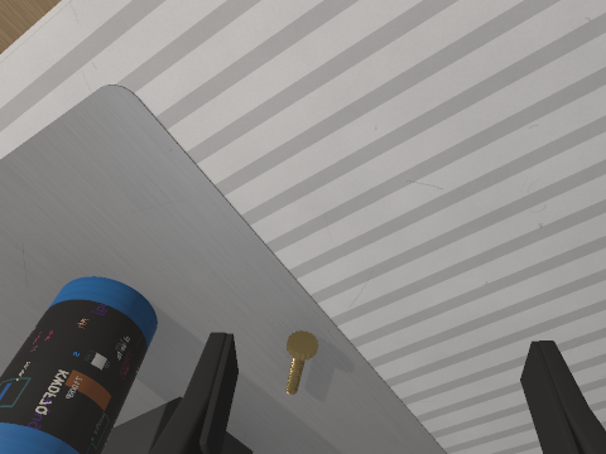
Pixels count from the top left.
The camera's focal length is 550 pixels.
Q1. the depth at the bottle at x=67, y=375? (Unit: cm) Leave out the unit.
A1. 21.1

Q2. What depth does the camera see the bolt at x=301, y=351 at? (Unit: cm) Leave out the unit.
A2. 24.9

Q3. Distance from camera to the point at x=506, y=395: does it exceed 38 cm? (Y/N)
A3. N

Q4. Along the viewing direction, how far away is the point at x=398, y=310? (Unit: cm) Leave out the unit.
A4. 24.6

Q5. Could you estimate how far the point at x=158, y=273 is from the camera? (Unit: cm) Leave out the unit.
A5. 24.7

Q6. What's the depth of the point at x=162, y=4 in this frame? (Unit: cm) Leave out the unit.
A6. 17.9

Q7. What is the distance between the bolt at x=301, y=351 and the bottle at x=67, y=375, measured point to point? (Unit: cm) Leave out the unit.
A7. 9.5

